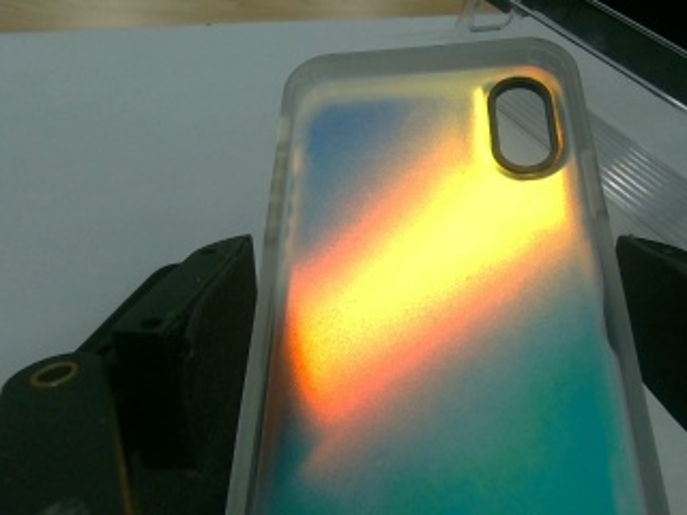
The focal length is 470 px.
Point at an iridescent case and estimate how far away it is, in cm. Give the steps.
Pixel: (443, 400)
Endpoints: (262, 276), (617, 276)
Size in pixels = 617 - 262 = 355 px
Real size ~ 6.5 cm
Depth = focal length * real size / size in pixels = 470 * 6.5 / 355 = 8.6 cm
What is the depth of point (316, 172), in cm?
9.8
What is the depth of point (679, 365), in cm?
7.8
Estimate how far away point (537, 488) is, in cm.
7.2
